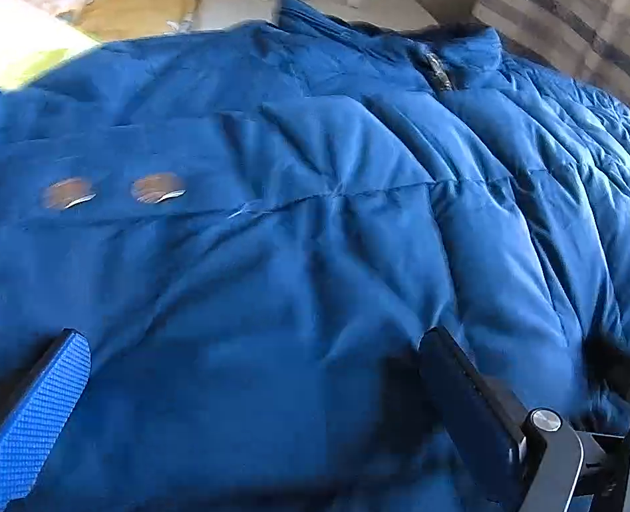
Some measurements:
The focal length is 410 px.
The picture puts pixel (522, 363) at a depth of thirteen centimetres.
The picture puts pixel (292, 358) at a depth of twelve centimetres.
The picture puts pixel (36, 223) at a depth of twelve centimetres.
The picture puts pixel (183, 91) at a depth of twenty centimetres.
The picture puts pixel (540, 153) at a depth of nineteen centimetres.
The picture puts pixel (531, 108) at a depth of twenty-two centimetres.
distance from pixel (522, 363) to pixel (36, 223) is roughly eighteen centimetres
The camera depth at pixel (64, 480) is nine centimetres.
